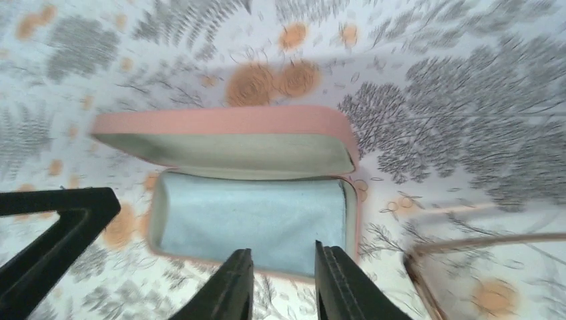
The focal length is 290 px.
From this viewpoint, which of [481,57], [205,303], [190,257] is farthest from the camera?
[190,257]

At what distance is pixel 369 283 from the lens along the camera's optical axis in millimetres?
67

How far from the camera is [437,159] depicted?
0.586 feet

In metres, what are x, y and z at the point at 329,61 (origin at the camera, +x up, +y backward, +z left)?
(0.077, -0.216, -0.034)

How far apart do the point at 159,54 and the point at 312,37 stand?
0.513ft

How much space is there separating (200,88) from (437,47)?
0.189 m

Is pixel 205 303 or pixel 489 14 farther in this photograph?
pixel 489 14

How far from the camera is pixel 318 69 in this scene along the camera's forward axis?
0.218m

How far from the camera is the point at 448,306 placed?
0.535ft

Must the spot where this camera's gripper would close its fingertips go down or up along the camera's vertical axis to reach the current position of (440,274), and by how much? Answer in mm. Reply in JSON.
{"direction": "down", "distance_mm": 32}

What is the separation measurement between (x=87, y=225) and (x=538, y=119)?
0.253 metres

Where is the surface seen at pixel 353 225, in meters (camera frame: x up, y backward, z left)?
(-0.041, -0.186, -0.045)

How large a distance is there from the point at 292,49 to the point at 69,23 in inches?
11.91

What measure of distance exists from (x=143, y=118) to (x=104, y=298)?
0.619ft

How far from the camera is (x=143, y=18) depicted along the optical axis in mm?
300

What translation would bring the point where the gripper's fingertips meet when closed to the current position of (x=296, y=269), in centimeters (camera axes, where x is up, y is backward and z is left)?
(-3.8, -9.7, -0.6)

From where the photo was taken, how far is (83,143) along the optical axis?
0.972 ft

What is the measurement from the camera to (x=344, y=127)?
126mm

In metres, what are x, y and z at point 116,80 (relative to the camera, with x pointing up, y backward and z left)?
(0.086, -0.297, 0.175)

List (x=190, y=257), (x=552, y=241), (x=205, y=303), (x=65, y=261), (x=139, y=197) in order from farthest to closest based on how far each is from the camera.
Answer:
(x=139, y=197) → (x=190, y=257) → (x=552, y=241) → (x=65, y=261) → (x=205, y=303)

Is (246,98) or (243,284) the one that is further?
(246,98)

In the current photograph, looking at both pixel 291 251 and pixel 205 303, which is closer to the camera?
pixel 205 303

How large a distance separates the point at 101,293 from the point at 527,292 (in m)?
0.314

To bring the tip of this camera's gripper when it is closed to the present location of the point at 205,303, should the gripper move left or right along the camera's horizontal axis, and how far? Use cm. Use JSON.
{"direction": "left", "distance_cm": 1.9}

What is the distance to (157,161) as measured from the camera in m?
0.224

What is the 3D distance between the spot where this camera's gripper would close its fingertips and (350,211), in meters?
0.101

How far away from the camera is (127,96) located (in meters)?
0.286
